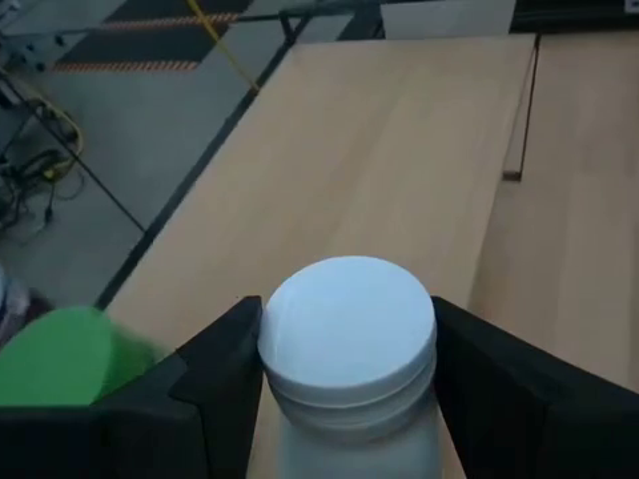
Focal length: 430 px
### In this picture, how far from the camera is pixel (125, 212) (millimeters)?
1885 mm

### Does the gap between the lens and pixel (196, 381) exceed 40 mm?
yes

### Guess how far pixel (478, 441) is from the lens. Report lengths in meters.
0.078 m

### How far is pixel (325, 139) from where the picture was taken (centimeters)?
29.0 cm

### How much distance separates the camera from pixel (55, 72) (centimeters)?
310.9 cm

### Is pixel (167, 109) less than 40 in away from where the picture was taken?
no

